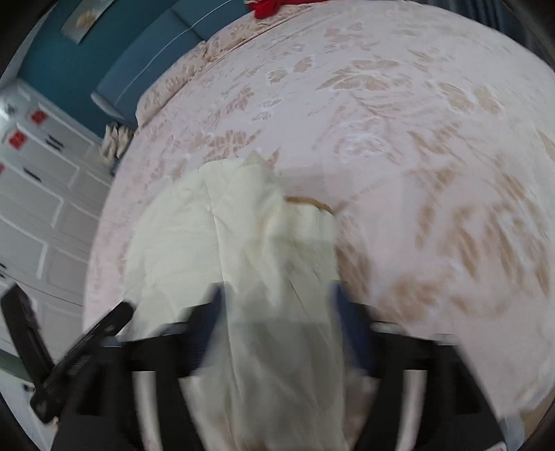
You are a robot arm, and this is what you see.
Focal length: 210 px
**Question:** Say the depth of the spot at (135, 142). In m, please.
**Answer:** ~1.054 m

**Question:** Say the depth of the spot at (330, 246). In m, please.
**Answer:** ~0.163 m

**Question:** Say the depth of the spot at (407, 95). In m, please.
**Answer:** ~0.197 m

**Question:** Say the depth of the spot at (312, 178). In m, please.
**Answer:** ~0.220 m

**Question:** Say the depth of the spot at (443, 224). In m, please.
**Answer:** ~0.132 m

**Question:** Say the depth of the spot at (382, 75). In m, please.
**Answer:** ~0.233 m

